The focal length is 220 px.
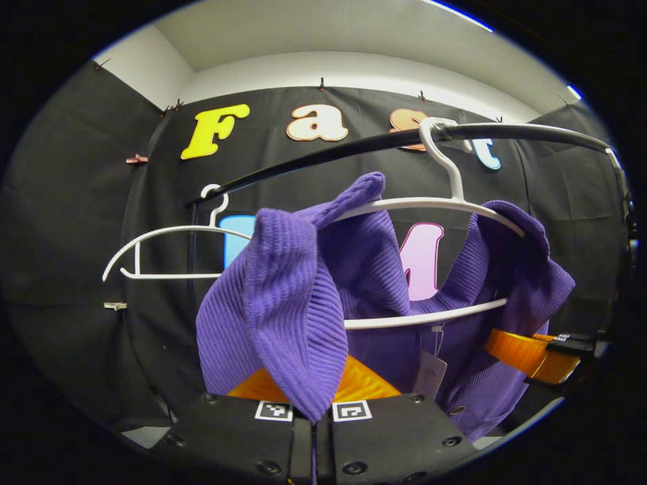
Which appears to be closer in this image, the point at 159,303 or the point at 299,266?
the point at 299,266

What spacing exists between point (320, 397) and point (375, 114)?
1.00 meters

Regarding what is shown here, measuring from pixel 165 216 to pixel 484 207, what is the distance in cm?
94.5

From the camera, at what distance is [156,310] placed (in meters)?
0.65

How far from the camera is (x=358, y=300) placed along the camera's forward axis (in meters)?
0.16

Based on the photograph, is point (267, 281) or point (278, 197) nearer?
point (267, 281)

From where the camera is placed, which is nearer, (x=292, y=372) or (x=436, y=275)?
(x=292, y=372)

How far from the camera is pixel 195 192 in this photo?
2.309ft

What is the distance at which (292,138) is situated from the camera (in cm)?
74.2

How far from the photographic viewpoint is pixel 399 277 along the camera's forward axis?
154 mm

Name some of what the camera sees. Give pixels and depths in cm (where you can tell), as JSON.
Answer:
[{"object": "purple sweater", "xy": [287, 296], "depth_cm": 9.0}, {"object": "hanger", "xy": [422, 202]}]

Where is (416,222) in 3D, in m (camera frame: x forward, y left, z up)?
(0.669, -0.309, 0.076)

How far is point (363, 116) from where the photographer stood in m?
0.75

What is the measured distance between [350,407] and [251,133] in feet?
3.09

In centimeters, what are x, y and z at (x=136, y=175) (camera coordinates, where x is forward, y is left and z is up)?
(67.0, 86.3, 36.5)

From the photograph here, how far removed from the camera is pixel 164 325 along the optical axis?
64.9cm

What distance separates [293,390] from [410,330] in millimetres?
166

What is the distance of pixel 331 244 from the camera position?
0.15 meters
